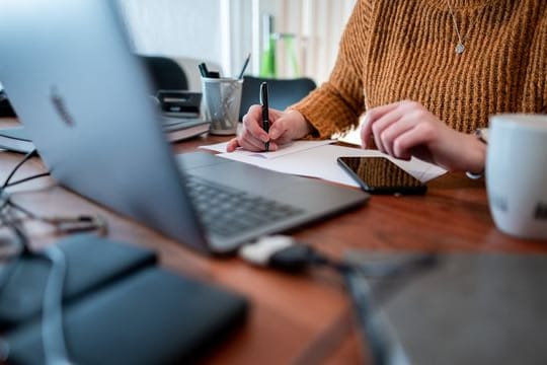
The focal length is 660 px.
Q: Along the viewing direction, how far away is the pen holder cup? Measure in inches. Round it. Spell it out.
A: fifty inches
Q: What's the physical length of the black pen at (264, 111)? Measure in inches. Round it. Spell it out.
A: five inches
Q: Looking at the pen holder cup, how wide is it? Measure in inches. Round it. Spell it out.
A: three inches
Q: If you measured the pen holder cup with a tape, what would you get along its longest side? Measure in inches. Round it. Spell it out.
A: four inches
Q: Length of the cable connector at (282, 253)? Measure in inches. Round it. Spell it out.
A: four inches
